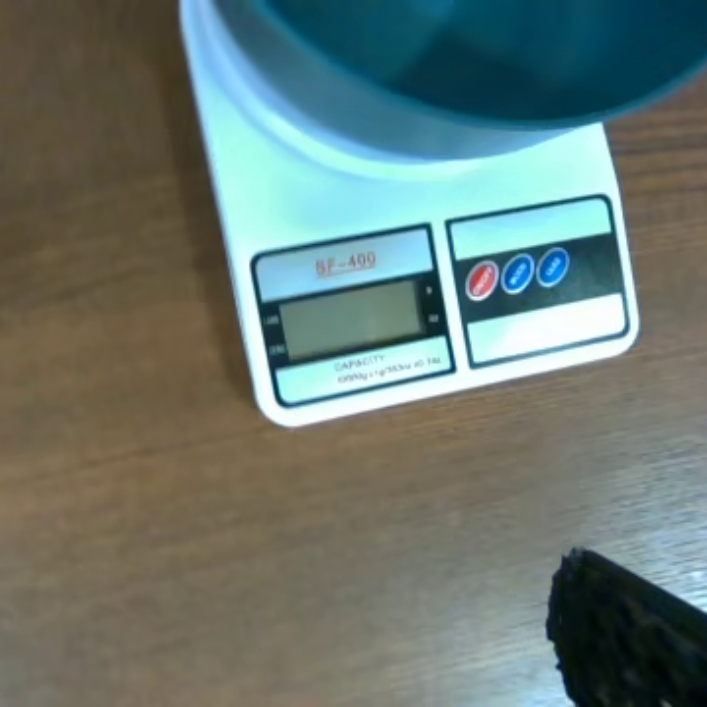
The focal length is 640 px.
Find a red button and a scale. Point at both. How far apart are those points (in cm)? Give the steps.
Red button: at (482, 281), depth ≈ 23.6 cm
Scale: at (433, 271), depth ≈ 23.3 cm
Gap across the image ≈ 1.9 cm
Depth gap = 23.6 - 23.3 = 0.3 cm
Distance = sqrt(gap across the image^2 + depth gap^2) = sqrt(1.9^2 + 0.3^2) = 1.9 cm
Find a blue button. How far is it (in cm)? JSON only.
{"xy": [554, 264], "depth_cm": 23.9}
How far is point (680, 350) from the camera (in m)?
0.26
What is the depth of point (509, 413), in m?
0.25
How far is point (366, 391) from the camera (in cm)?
23.1
